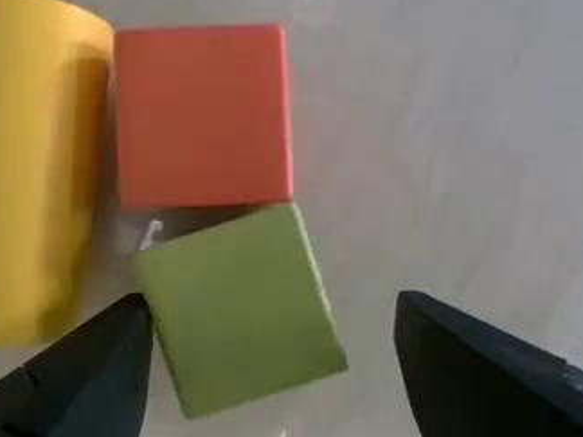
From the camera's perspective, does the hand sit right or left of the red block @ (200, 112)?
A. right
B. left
A. right
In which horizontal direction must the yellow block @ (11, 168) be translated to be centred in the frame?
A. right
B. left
A. right
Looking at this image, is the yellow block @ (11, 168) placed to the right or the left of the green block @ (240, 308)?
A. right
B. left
B. left
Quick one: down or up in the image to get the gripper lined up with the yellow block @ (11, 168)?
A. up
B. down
A. up
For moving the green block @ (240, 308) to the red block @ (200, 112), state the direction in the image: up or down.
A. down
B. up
B. up
